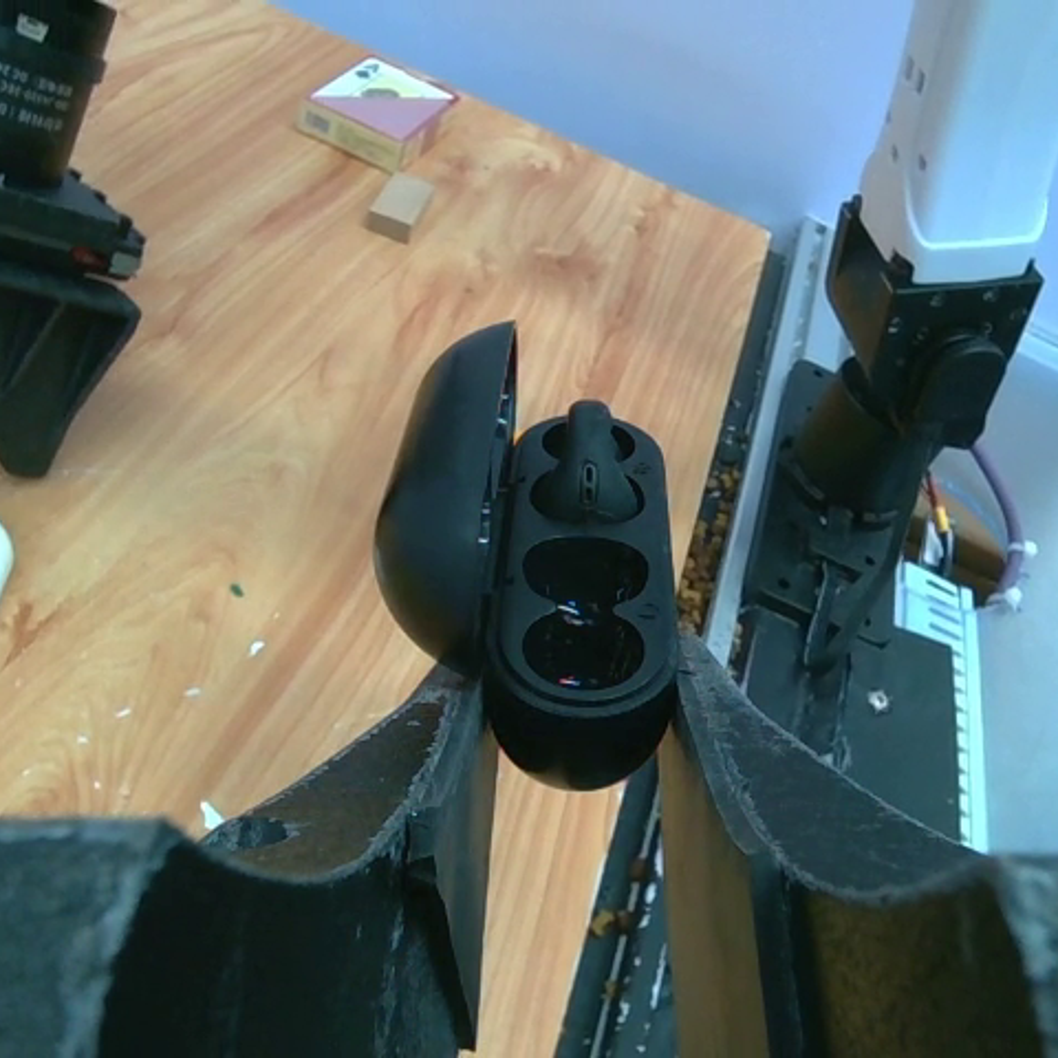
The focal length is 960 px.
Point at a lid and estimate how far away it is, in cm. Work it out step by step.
Pixel: (441, 505)
Edges: (389, 482), (500, 500)
Size in the image = sqrt((500 - 389)**2 + (500 - 482)**2) = 112 px
True size ~ 1.3 cm
Distance from the camera = focal length * true size / size in the image = 960 * 1.3 / 112 = 11.1 cm
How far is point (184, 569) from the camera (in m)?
0.34
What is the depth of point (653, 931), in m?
0.31
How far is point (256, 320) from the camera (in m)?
0.44
